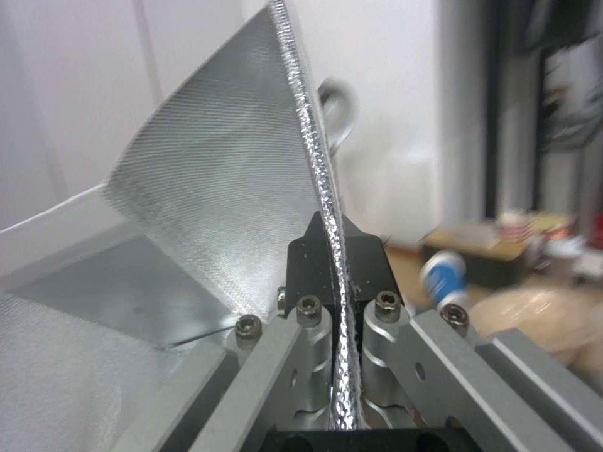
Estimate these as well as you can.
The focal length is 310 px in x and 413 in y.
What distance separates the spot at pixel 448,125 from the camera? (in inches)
Around 33.2 inches.

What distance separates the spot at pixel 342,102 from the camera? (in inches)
Around 31.3 inches.

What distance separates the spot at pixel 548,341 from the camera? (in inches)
Around 20.7 inches.

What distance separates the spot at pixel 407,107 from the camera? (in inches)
Around 32.1 inches.

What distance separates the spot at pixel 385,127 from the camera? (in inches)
Around 35.4 inches.

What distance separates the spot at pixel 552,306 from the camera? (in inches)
Around 22.1 inches.

